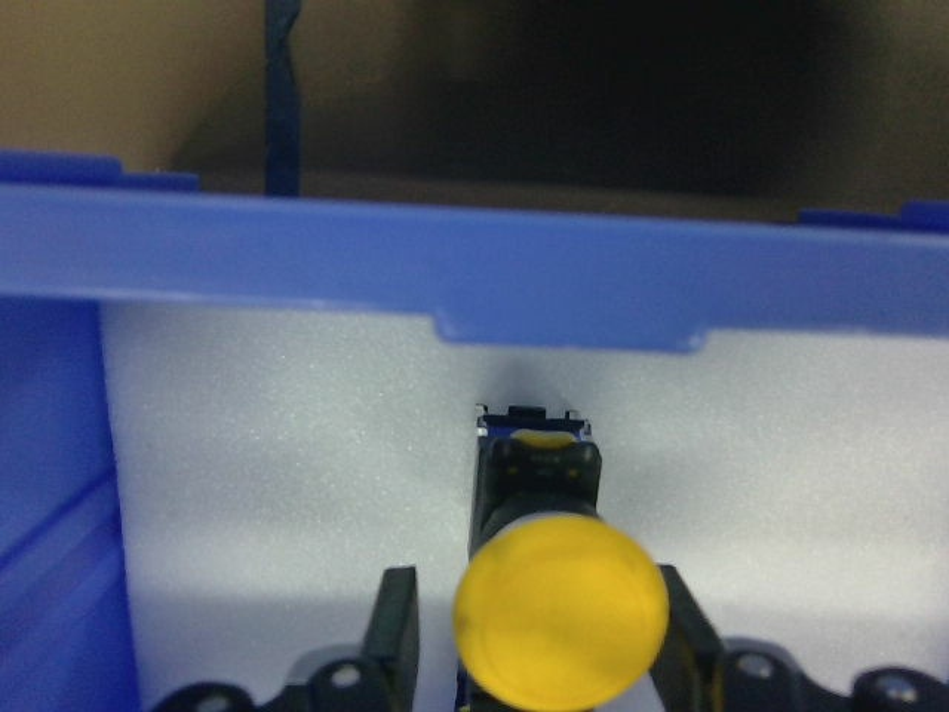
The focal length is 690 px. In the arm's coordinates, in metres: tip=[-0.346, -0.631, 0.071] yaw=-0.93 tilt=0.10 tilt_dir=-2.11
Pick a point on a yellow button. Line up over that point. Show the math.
Yellow button: at (561, 614)
Spot straight below the gripper: (528, 604)
Error right in the picture ≈ 0.002 m
Error up in the picture ≈ 0.018 m
Picture right, in the arm's axes = (cos(yaw), sin(yaw)) = (cos(-0.93), sin(-0.93)) = (0.598, -0.802)
Picture up, in the arm's axes = (-sin(yaw), cos(yaw)) = (0.802, 0.598)
Move = error right × picture right + error up × picture up = 0.002 × (0.598, -0.802) + 0.018 × (0.802, 0.598) = (0.016, 0.009) m
Goal = tip + move = (-0.346, -0.631) + (0.016, 0.009) = (-0.330, -0.622) m
Length of the move = √(0.016² + 0.009²) = 0.018 m
Lined up to begin with (within 0.02 m)? 0.018 < 0.02, so yes
